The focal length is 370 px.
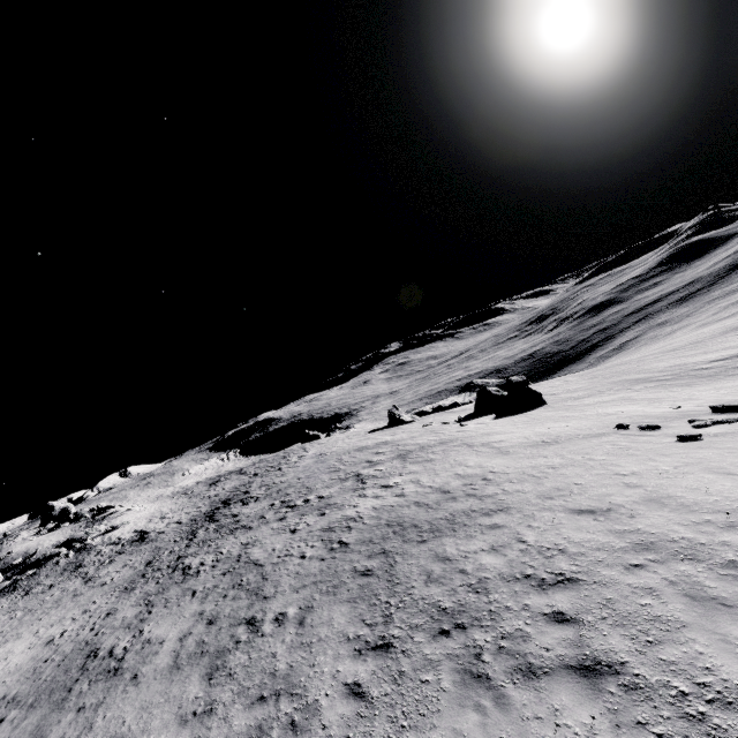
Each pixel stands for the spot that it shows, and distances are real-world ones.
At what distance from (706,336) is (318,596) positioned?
66.7 m

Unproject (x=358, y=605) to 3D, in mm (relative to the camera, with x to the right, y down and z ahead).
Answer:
(-288, 6226, 9695)

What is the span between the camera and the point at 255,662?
910cm

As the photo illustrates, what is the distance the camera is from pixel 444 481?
16.4 metres

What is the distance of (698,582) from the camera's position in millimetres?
6582

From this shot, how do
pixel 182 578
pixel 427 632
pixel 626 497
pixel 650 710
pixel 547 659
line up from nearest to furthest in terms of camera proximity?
pixel 650 710
pixel 547 659
pixel 427 632
pixel 626 497
pixel 182 578

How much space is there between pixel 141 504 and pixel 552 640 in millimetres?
56436

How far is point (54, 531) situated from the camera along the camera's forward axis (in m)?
42.8

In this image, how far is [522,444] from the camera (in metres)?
18.7

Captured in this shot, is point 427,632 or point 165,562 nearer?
point 427,632

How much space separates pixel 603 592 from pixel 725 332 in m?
61.3

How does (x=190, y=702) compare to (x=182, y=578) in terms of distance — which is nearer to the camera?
(x=190, y=702)

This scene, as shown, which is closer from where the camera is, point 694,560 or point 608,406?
point 694,560

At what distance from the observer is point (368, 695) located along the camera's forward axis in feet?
22.3

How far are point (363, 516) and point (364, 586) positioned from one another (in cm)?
532

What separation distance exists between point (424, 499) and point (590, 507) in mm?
6373

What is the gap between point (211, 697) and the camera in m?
8.51

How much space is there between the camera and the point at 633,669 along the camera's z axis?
215 inches

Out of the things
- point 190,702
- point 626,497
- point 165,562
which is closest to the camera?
point 190,702

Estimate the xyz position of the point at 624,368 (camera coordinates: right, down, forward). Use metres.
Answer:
(30.59, -0.07, 44.19)

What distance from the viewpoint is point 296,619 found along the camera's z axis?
33.5 feet

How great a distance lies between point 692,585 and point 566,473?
21.8 feet

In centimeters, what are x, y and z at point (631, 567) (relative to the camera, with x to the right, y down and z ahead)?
(531, 402, 746)
